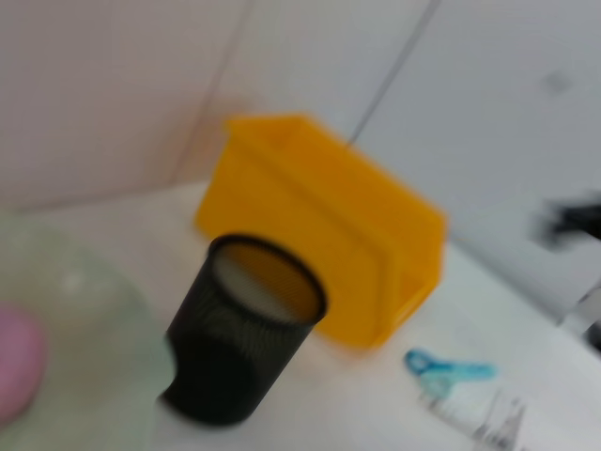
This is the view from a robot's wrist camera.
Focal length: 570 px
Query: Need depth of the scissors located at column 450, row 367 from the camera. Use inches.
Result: 21.1 inches
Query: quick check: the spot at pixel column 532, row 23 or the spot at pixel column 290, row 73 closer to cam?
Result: the spot at pixel column 290, row 73
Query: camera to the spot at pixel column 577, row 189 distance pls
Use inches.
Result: 30.1 inches
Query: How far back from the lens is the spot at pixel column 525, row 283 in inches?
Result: 32.4 inches
